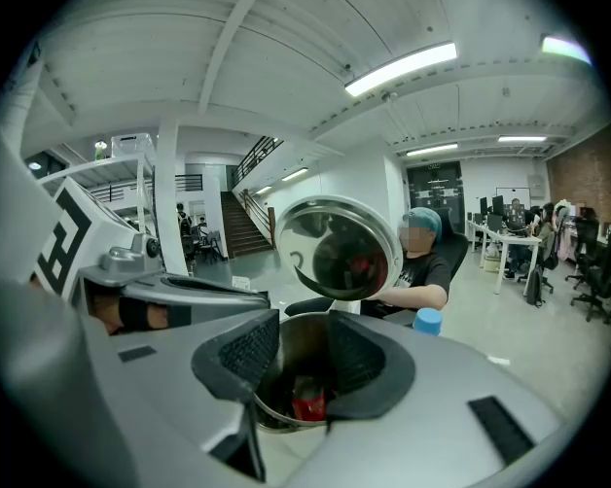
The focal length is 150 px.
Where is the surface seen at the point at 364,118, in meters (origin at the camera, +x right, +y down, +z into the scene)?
(1.092, -2.317, 2.087)

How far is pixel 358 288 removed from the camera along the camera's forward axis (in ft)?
0.454

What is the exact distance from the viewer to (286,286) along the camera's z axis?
2135 millimetres

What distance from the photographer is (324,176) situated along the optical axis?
4121 mm

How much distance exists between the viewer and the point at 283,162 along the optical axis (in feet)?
13.015

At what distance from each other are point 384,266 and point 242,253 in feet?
13.779

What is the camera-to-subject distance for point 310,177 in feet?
14.773

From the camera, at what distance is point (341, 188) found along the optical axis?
148.39 inches

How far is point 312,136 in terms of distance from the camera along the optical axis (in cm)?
254.0

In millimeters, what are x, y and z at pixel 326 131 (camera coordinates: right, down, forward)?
(390, -2074, 2293)

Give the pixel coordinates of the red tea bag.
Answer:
(309,403)

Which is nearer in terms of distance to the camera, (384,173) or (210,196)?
(384,173)

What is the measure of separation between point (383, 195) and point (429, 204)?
2433 mm

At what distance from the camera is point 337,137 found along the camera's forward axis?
282.7 centimetres

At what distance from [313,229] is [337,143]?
3.942 meters

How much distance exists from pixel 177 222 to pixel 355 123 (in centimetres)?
336.2

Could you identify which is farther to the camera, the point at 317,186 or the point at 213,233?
the point at 317,186

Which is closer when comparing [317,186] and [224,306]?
[224,306]
